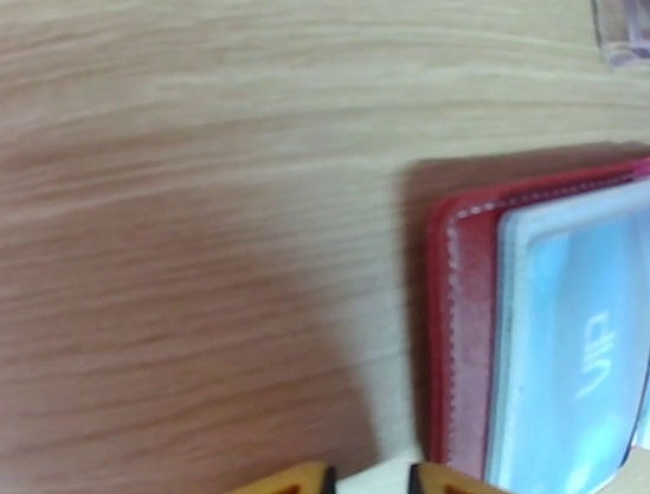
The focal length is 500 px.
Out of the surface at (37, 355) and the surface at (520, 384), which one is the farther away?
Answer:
The surface at (520, 384) lies farther out.
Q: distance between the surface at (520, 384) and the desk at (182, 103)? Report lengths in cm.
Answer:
8.0 centimeters
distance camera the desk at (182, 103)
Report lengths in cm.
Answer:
It's roughly 6.8 centimeters from the lens.
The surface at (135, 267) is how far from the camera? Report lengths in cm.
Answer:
7.1 centimeters or so.
